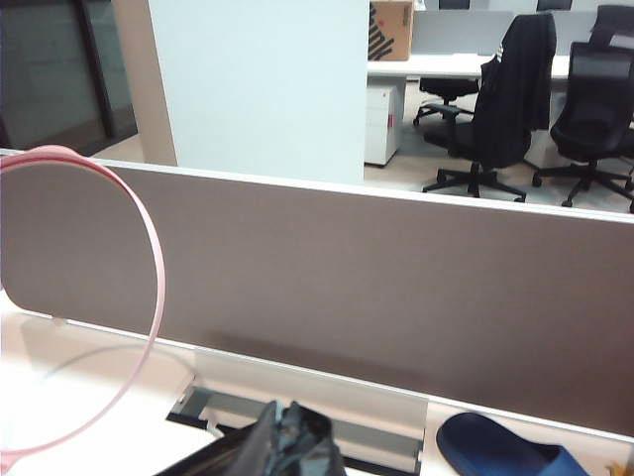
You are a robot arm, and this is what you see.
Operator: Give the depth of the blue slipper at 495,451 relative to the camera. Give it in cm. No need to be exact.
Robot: Looks like 59 centimeters.
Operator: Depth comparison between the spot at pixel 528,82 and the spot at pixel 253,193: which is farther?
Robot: The spot at pixel 528,82, by depth.
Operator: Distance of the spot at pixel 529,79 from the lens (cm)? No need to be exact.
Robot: Close to 257 centimeters.
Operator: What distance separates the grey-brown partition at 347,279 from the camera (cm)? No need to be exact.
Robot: It's about 61 centimeters away.
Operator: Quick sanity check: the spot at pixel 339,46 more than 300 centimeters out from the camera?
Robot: no
